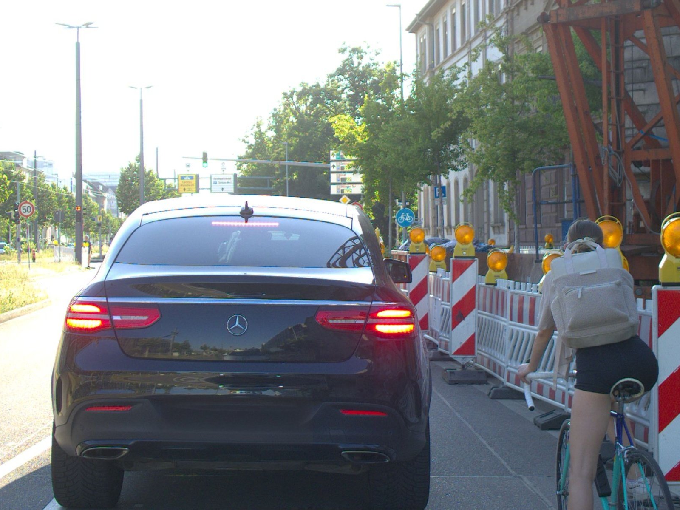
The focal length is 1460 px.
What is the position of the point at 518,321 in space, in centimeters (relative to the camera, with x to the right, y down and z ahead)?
(168, 62, 1373)

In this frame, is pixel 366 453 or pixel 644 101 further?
pixel 644 101

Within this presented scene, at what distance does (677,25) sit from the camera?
15783 millimetres

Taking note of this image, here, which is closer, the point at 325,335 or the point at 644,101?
the point at 325,335

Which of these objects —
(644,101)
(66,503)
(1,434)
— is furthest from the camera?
(644,101)

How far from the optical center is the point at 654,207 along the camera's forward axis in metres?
16.0

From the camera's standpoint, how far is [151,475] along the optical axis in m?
7.82

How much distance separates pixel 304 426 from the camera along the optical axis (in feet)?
22.9

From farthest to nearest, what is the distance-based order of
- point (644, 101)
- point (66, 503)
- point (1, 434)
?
point (644, 101)
point (1, 434)
point (66, 503)

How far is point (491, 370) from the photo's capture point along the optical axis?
15.5 meters

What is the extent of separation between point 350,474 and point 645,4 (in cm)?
822

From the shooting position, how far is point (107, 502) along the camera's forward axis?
740 cm

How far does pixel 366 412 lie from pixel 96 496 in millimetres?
1563

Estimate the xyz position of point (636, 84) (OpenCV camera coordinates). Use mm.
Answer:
(3182, -1818, 15675)

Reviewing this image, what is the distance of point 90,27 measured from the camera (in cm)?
7363

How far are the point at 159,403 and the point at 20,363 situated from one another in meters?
10.2

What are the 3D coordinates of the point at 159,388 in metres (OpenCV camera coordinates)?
(-0.87, 0.64, 7.04)

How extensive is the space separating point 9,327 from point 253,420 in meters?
16.9

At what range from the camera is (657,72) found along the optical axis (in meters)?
17.6

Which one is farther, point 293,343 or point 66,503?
point 66,503

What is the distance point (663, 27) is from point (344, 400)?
29.0ft

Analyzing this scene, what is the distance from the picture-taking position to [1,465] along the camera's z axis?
9.46m

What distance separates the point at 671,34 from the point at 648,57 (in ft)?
10.2
